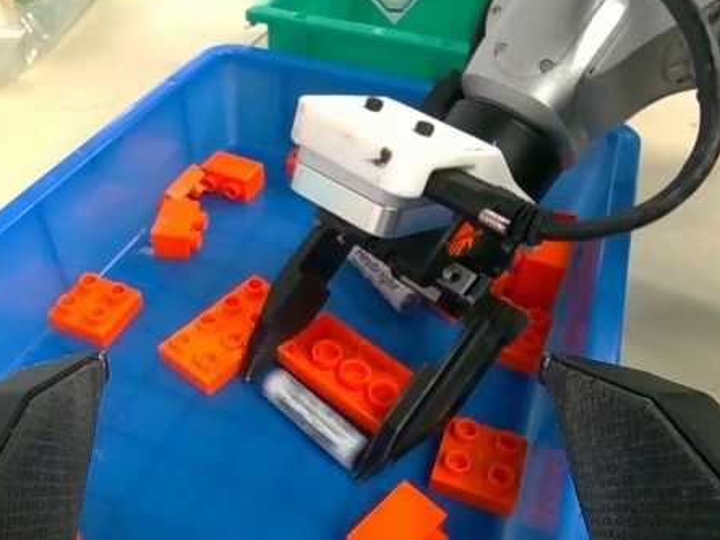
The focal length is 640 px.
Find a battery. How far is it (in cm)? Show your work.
Pixel: (334, 433)
Edge pixels: (266, 376), (357, 454)
Size in pixels = √((357 - 266)² + (454 - 376)²) = 120 px
True size ≈ 4.7 cm
Depth = focal length · true size / size in pixels = 640 · 4.7 / 120 = 25.1 cm
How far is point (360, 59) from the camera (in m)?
0.351
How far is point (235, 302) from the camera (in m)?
0.279
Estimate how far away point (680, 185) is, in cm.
16.2
